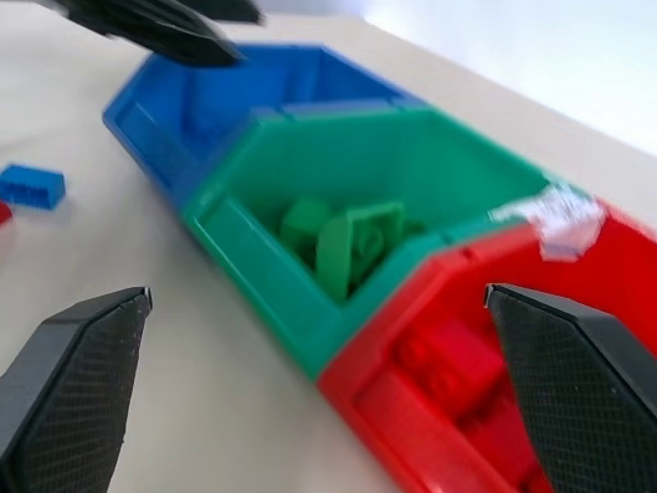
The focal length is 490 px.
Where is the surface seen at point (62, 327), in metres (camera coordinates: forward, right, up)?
(0.070, -0.040, -0.012)

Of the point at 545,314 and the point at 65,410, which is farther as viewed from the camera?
the point at 545,314

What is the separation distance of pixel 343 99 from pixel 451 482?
0.279 meters

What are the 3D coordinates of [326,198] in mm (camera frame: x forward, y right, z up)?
(298, -2, 29)

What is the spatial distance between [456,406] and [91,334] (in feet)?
0.443

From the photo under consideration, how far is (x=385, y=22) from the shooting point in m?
0.871

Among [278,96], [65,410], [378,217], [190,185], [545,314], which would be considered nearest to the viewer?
[65,410]

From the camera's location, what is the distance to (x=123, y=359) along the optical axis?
8.4 centimetres

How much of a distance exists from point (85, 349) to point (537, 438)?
7.5cm

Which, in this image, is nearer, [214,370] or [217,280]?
[214,370]

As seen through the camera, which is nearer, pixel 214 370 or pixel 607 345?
pixel 607 345

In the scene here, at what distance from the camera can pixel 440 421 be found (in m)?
0.168

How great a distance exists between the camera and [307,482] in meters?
0.179

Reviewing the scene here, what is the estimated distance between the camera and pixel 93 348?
0.234ft

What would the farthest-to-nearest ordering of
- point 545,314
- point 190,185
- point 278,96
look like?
point 278,96
point 190,185
point 545,314

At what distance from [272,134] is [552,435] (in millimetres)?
198

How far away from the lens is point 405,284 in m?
0.184

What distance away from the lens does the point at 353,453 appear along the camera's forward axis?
0.193 metres

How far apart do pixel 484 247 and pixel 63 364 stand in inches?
6.61

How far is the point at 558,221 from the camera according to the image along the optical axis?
232mm

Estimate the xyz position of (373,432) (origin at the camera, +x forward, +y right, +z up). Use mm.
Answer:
(175, 16, -67)

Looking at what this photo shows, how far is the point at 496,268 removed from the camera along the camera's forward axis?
0.202 meters

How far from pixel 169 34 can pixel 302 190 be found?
0.347ft
